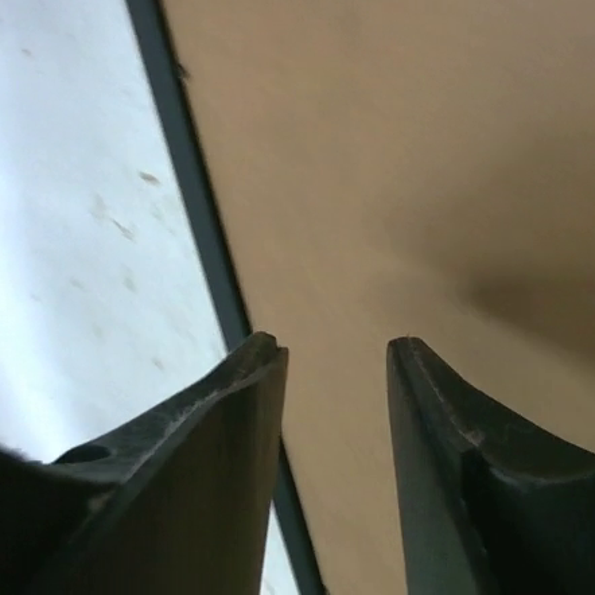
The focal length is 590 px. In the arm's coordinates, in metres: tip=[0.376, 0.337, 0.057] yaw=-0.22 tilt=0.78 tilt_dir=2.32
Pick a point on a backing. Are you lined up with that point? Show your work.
Backing: at (533, 124)
Where the gripper would land, going straight down: (420, 285)
Gap right in the image ≈ 0.027 m
Gap up in the image ≈ 0.052 m
Image right, in the arm's axes = (cos(yaw), sin(yaw)) = (cos(-0.22), sin(-0.22)) = (0.976, -0.218)
Image up, in the arm's axes = (-sin(yaw), cos(yaw)) = (0.218, 0.976)
Move = gap right * image right + gap up * image up = 0.027 * (0.976, -0.218) + 0.052 * (0.218, 0.976) = (0.038, 0.045) m
New position = tip + move = (0.376, 0.337) + (0.038, 0.045) = (0.414, 0.382) m
Distance to move = sqrt(0.038^2 + 0.045^2) = 0.059 m
Lined up (within 0.02 m)? 0.059 >= 0.02, so no
